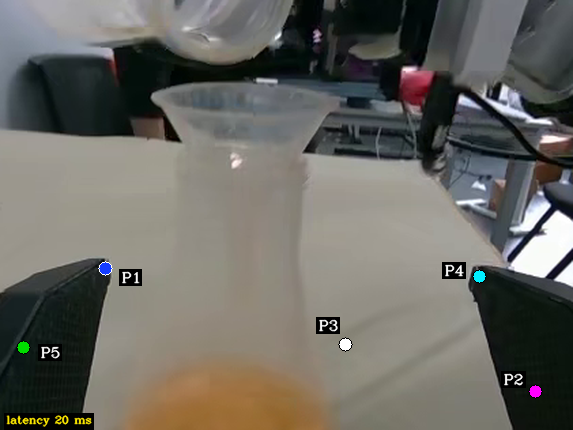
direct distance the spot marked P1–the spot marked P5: 3.6 cm
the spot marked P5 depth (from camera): 6.3 cm
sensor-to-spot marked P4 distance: 10.2 cm
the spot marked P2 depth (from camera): 7.9 cm
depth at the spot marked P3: 30.6 cm
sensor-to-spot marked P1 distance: 9.8 cm
